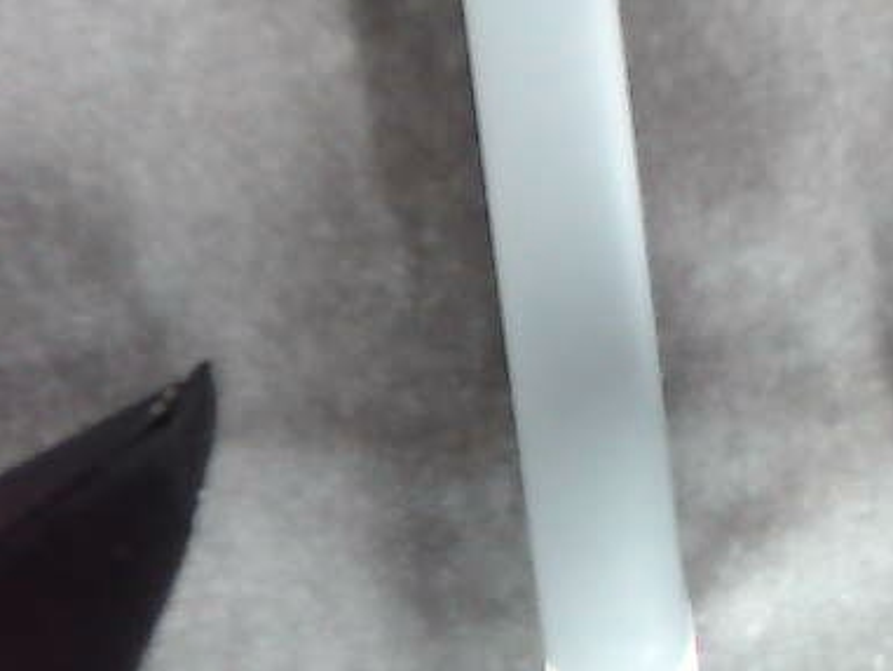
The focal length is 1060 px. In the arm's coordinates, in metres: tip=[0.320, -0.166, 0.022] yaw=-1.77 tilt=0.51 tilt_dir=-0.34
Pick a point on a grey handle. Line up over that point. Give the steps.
Grey handle: pixel (549, 209)
Spot straight below the gripper: (577, 402)
Error right in the picture ~ -0.005 m
Error up in the picture ~ 0.023 m
Picture right, in the arm's axes = (cos(yaw), sin(yaw)) = (cos(-1.77), sin(-1.77)) = (-0.198, -0.980)
Picture up, in the arm's axes = (-sin(yaw), cos(yaw)) = (0.980, -0.198)
Move = error right * picture right + error up * picture up = -0.005 * (-0.198, -0.980) + 0.023 * (0.980, -0.198) = (0.024, 0.000) m
New position = tip + move = (0.320, -0.166) + (0.024, 0.000) = (0.344, -0.166) m
Length of the move = sqrt(0.024**2 + 0.000**2) = 0.024 m
Lined up before moving (within 0.02 m)? 0.024 >= 0.02, so no
